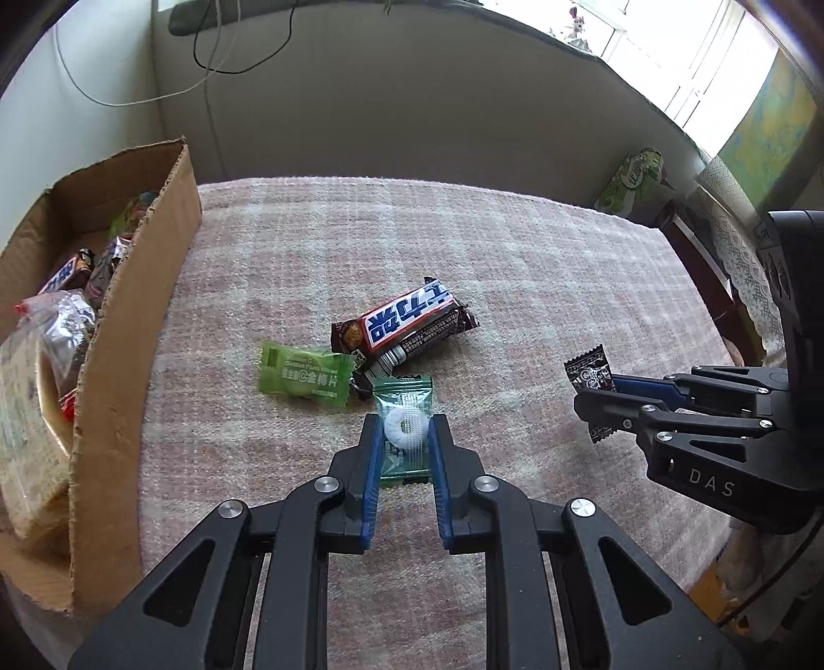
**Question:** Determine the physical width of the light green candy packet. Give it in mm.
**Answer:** 23 mm

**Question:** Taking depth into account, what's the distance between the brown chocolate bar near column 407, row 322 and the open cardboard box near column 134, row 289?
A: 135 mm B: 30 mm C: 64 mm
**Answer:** A: 135 mm

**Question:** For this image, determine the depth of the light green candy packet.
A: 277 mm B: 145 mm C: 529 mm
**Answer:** B: 145 mm

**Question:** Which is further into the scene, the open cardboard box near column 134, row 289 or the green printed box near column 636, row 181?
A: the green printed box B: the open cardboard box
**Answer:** A: the green printed box

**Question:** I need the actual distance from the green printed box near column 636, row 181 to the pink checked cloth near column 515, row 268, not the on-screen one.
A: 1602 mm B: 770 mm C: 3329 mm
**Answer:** B: 770 mm

